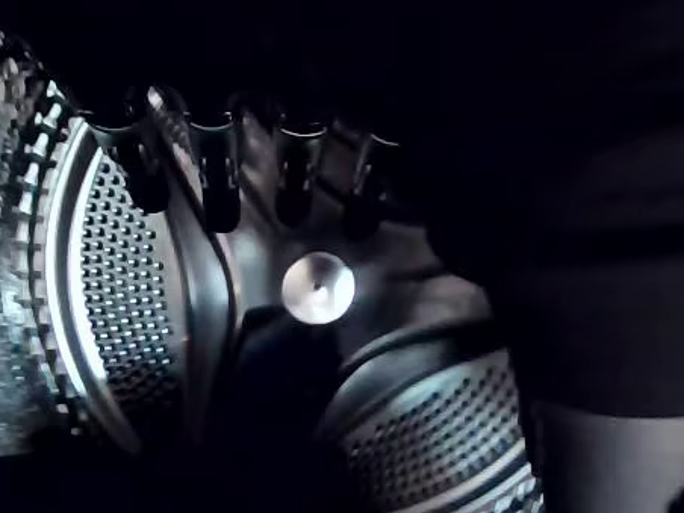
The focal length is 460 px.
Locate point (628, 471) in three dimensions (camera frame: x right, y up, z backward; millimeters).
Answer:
(43, -33, -70)

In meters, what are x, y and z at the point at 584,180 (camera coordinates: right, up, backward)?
(0.026, 0.008, -0.051)

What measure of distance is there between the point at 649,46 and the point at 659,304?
0.03m

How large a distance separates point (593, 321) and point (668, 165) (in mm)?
21

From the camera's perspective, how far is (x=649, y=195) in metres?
0.05

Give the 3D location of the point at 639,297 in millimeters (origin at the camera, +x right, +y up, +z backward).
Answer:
(35, -5, -56)

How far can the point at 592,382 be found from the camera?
6.5 cm

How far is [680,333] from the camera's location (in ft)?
0.19

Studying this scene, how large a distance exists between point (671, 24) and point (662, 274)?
0.086 ft

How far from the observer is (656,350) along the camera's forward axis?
0.06 metres

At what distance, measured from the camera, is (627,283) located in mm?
55

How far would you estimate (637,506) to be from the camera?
0.07 m

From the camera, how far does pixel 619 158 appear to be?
1.93 inches

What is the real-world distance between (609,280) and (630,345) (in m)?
0.01

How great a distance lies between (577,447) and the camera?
72mm

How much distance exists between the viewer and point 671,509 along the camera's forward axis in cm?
7.2
